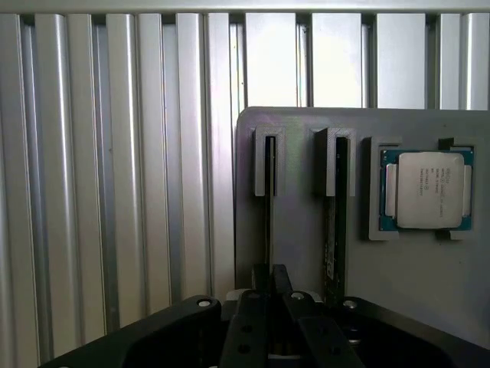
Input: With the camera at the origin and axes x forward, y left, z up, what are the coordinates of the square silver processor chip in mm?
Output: (163, -102, 6)
